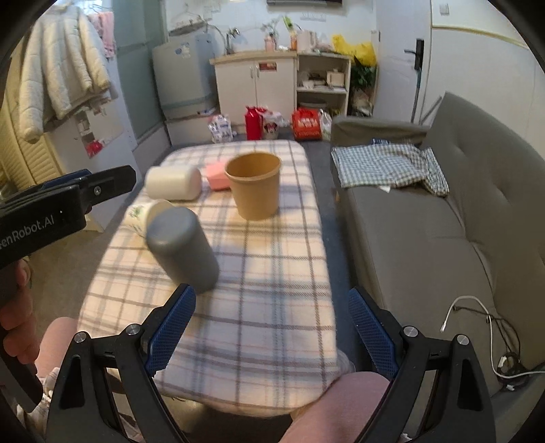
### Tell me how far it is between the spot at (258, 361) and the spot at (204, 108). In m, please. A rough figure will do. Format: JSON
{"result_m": 1.99}

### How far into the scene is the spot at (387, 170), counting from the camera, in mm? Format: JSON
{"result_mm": 760}

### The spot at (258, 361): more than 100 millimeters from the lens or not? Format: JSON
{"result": true}

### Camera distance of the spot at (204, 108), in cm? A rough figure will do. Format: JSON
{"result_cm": 163}

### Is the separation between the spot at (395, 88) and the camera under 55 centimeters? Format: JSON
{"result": false}

